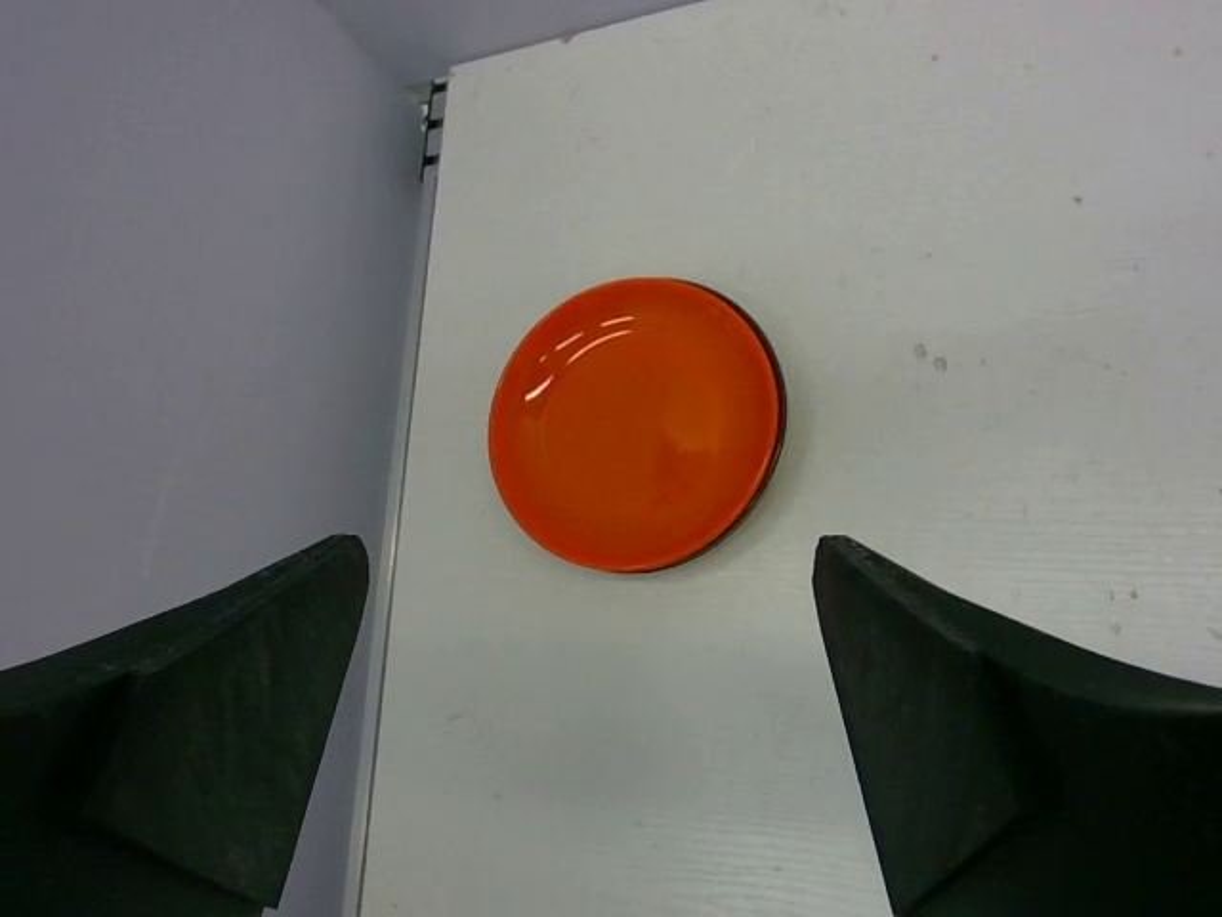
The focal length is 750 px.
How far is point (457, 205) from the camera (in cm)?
48.4
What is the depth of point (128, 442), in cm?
34.5
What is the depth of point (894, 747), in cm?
10.8
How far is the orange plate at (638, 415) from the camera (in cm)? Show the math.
Real size ≈ 15.4 cm
Edge pixels: (636, 279), (636, 570)
Size in pixels = 570 − 279 = 291 px
Depth = focal length × real size / size in pixels = 750 × 15.4 / 291 = 39.7 cm
